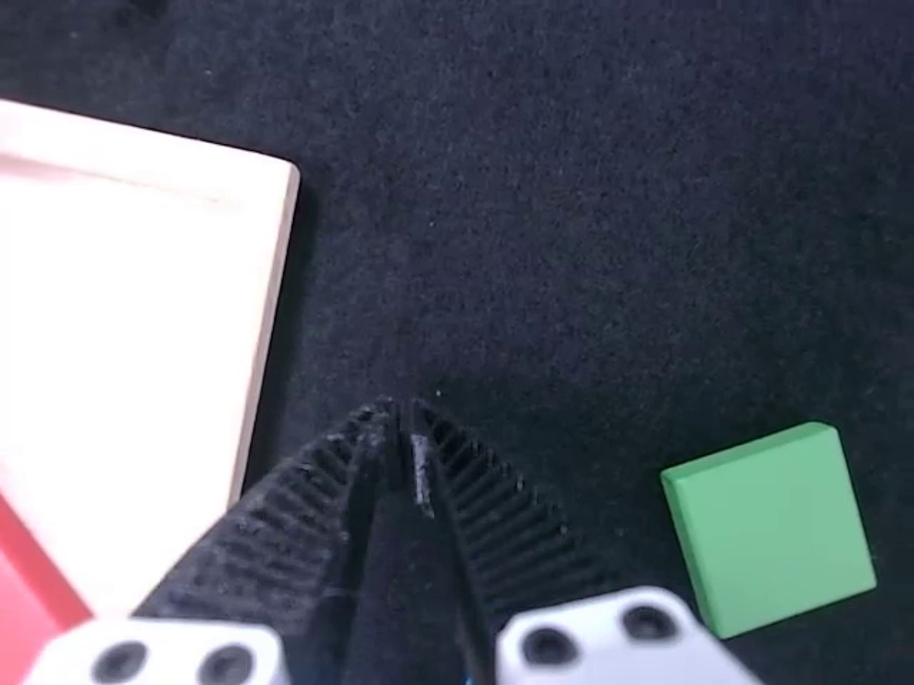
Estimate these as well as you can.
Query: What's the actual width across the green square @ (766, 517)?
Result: 1.4 inches
